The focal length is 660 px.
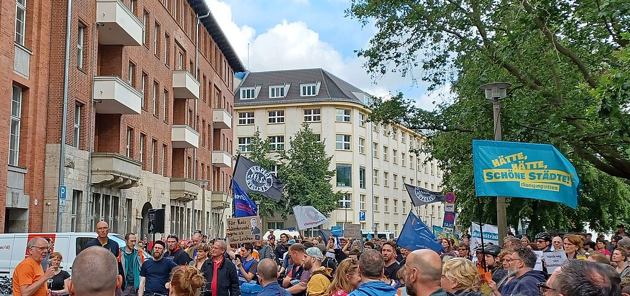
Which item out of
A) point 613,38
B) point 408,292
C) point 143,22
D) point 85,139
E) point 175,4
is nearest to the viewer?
point 408,292

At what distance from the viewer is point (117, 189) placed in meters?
29.5

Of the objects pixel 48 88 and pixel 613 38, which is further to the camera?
pixel 48 88

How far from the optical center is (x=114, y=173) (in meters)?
26.7

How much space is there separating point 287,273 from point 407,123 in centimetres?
1092

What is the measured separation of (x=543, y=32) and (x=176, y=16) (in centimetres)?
2898

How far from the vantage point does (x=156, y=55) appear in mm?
36164

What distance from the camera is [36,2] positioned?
23486mm

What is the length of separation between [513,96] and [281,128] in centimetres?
5916

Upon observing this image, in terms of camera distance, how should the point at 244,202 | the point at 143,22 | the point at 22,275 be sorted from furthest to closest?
the point at 143,22 → the point at 244,202 → the point at 22,275

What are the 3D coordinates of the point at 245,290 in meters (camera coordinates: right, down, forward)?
(-1.06, 2.16, 9.96)

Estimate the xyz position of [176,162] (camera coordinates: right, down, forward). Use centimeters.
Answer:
(-870, 92, 4113)

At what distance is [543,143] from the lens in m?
18.1

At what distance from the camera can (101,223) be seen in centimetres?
1200

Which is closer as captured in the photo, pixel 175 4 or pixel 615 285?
pixel 615 285

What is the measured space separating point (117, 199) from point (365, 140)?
5035 centimetres

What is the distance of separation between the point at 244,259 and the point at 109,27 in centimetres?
1732

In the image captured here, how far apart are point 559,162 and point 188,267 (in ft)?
23.9

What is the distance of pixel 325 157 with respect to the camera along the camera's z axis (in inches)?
2409

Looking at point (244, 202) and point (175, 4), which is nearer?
point (244, 202)

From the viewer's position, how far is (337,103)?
76.0 m

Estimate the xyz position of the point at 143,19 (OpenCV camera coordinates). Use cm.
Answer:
(-890, -667, 3409)

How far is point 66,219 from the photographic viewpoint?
963 inches
